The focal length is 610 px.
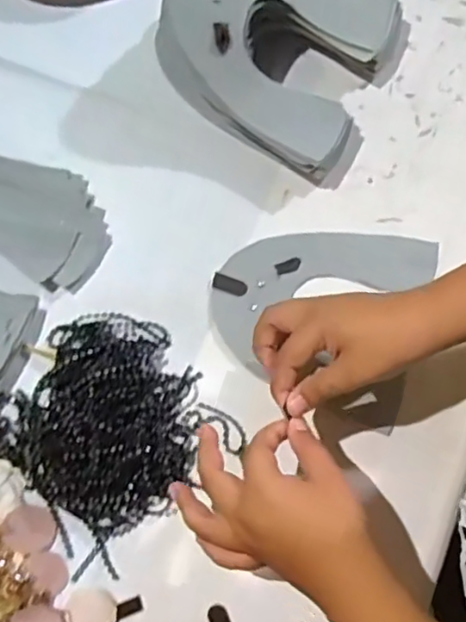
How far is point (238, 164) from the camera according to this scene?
0.529 meters

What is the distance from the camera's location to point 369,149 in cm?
50.3

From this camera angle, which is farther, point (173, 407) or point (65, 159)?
point (65, 159)

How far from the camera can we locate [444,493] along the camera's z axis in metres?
0.409

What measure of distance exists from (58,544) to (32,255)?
0.718ft

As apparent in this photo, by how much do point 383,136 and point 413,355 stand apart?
0.750 feet

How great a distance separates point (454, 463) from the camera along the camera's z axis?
1.358 ft

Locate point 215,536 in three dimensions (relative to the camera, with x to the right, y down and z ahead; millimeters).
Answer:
(-9, 137, 367)

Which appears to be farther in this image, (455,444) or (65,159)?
(65,159)

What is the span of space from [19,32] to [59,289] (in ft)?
0.793

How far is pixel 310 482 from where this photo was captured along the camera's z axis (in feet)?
1.147

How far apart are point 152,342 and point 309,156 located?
0.188 m

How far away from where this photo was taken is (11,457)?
476mm

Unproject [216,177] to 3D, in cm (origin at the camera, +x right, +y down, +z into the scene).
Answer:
(-0.9, -10.9, 52.6)

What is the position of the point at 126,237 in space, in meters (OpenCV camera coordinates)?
(-0.081, -0.057, 0.525)

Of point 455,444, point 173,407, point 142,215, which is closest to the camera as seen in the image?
point 455,444

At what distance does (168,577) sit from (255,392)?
14.7 centimetres

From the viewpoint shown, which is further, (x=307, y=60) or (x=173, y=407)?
(x=307, y=60)

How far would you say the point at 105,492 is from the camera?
448mm

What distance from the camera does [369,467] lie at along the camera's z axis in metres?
0.428

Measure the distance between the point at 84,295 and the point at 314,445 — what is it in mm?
238

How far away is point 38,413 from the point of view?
0.472 meters

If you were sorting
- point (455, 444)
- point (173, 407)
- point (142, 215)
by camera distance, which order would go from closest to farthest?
1. point (455, 444)
2. point (173, 407)
3. point (142, 215)
